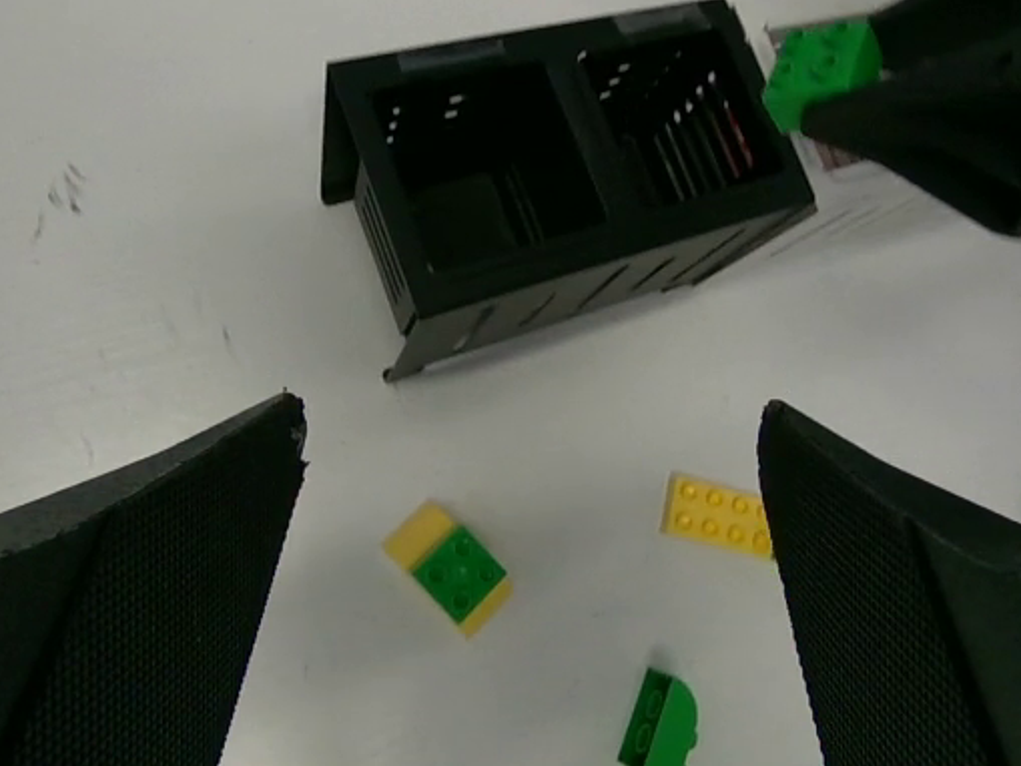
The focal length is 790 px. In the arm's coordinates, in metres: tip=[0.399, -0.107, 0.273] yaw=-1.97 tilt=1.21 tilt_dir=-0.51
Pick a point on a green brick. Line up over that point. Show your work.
Green brick: pixel (827, 61)
Where the gripper would land: (395, 508)
Offset right in the picture ≈ 0.116 m
Offset up in the picture ≈ 0.139 m
Picture right, in the arm's axes = (cos(yaw), sin(yaw)) = (cos(-1.97), sin(-1.97)) = (-0.389, -0.921)
Picture up, in the arm's axes = (-sin(yaw), cos(yaw)) = (0.921, -0.389)
Move = offset right * picture right + offset up * picture up = 0.116 * (-0.389, -0.921) + 0.139 * (0.921, -0.389) = (0.083, -0.161) m
Goal = tip + move = (0.399, -0.107) + (0.083, -0.161) = (0.482, -0.268) m
Length of the move = sqrt(0.083^2 + (-0.161)^2) = 0.181 m
Lined up before moving (within 0.02 m)? 0.181 >= 0.02, so no
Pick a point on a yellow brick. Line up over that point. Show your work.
Yellow brick: pixel (707, 512)
Where the gripper would land: (395, 508)
Offset right in the picture ≈ 0.167 m
Offset up in the picture ≈ 0.003 m
Picture right, in the arm's axes = (cos(yaw), sin(yaw)) = (cos(-1.97), sin(-1.97)) = (-0.389, -0.921)
Picture up, in the arm's axes = (-sin(yaw), cos(yaw)) = (0.921, -0.389)
Move = offset right * picture right + offset up * picture up = 0.167 * (-0.389, -0.921) + 0.003 * (0.921, -0.389) = (-0.062, -0.155) m
Goal = tip + move = (0.399, -0.107) + (-0.062, -0.155) = (0.337, -0.262) m
Length of the move = sqrt((-0.062)^2 + (-0.155)^2) = 0.167 m
Lined up before moving (within 0.02 m)? 0.167 >= 0.02, so no
